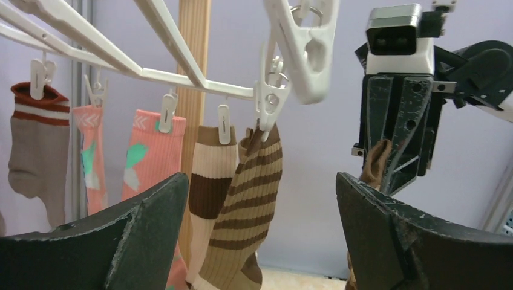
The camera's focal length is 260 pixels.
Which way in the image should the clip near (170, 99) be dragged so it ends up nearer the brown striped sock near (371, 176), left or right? Right.
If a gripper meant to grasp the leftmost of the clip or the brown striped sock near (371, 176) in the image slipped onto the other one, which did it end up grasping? The brown striped sock.
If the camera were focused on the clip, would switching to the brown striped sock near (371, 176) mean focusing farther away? No.
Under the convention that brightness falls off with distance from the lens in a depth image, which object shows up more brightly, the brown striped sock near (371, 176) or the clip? The brown striped sock.
